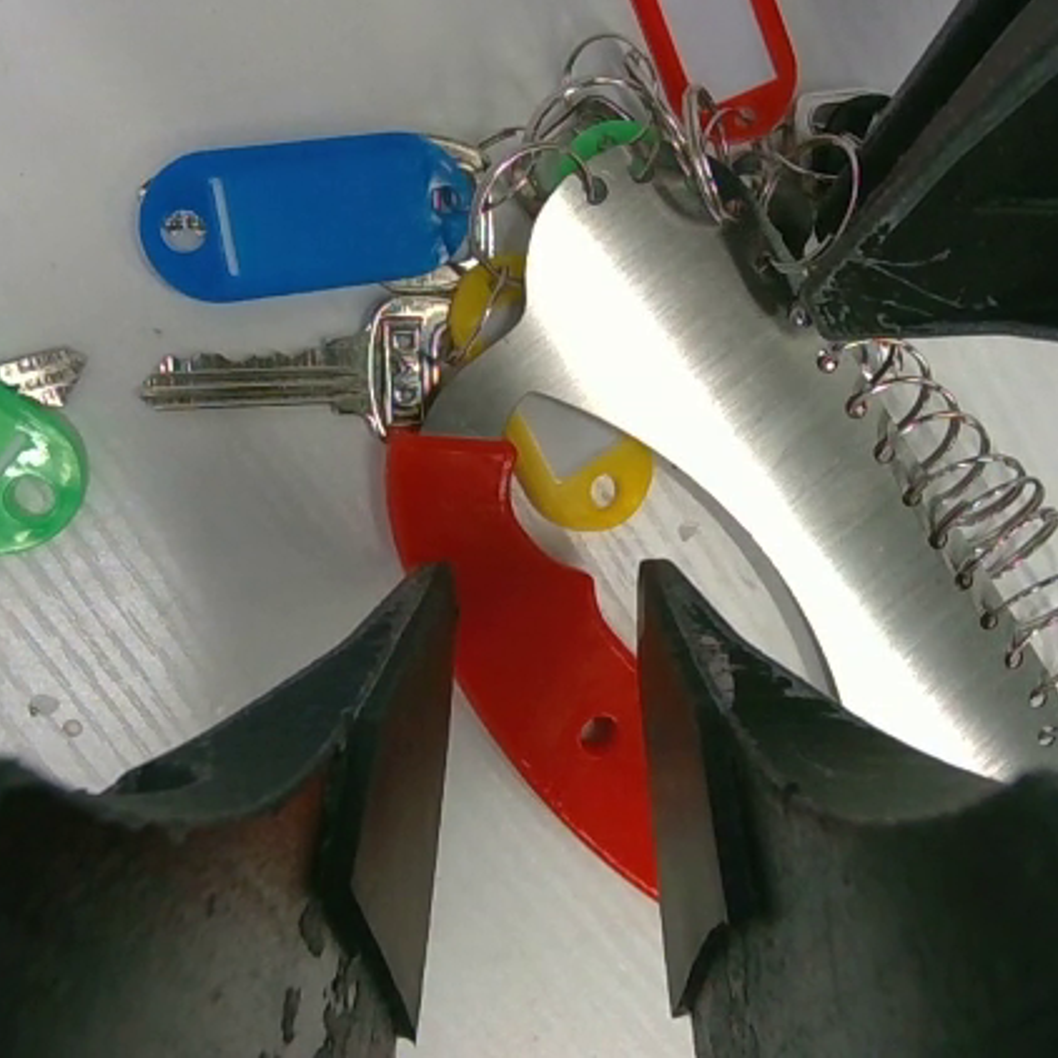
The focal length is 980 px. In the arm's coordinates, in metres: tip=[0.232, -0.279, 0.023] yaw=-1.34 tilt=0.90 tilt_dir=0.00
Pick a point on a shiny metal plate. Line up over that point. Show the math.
Shiny metal plate: at (743, 432)
Where the gripper would land: (533, 576)
Offset right in the picture: about 0.036 m
Offset up in the picture: about 0.022 m
Picture right, in the arm's axes = (cos(yaw), sin(yaw)) = (cos(-1.34), sin(-1.34)) = (0.229, -0.973)
Picture up, in the arm's axes = (-sin(yaw), cos(yaw)) = (0.973, 0.229)
Move = offset right * picture right + offset up * picture up = 0.036 * (0.229, -0.973) + 0.022 * (0.973, 0.229) = (0.030, -0.030) m
New position = tip + move = (0.232, -0.279) + (0.030, -0.030) = (0.262, -0.309) m
Distance to move = sqrt(0.030^2 + (-0.030)^2) = 0.042 m
Lined up already (within 0.02 m)? 0.042 >= 0.02, so no
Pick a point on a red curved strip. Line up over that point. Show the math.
Red curved strip: at (530, 668)
Where the gripper would land: (533, 576)
Offset right in the picture: about 0.000 m
Offset up in the picture: about -0.014 m
Picture right, in the arm's axes = (cos(yaw), sin(yaw)) = (cos(-1.34), sin(-1.34)) = (0.229, -0.973)
Picture up, in the arm's axes = (-sin(yaw), cos(yaw)) = (0.973, 0.229)
Move = offset right * picture right + offset up * picture up = 0.000 * (0.229, -0.973) + (-0.014) * (0.973, 0.229) = (-0.014, -0.003) m
New position = tip + move = (0.232, -0.279) + (-0.014, -0.003) = (0.218, -0.282) m
Distance to move = sqrt((-0.014)^2 + (-0.003)^2) = 0.014 m
Lined up already (within 0.02 m)? 0.014 < 0.02, so yes
